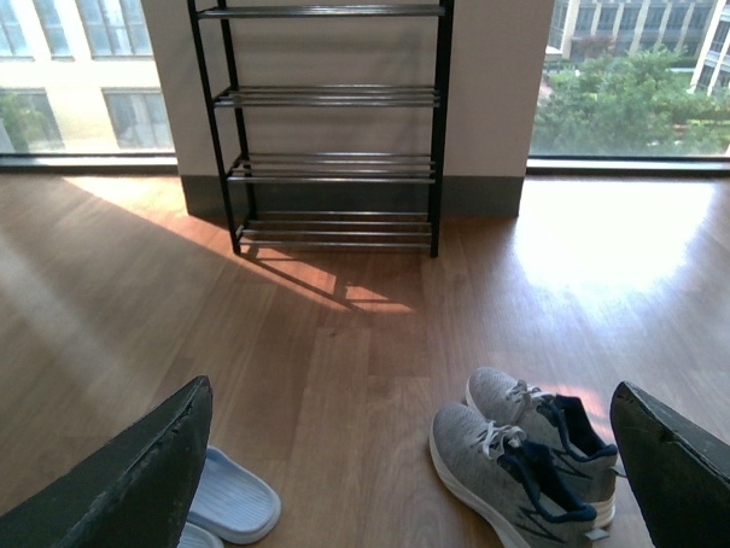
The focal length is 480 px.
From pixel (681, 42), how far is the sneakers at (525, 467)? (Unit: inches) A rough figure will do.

~61 inches

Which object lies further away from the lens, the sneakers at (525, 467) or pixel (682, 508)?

the sneakers at (525, 467)

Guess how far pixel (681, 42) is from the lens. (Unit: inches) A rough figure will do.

~58 inches

